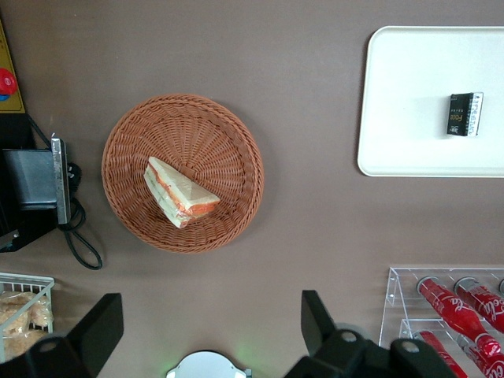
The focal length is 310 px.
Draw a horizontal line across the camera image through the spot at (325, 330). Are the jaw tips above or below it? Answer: Above
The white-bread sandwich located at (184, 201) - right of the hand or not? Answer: No
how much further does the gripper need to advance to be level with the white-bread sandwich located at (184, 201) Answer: 0.34 metres
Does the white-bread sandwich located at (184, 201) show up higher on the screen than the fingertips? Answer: Yes
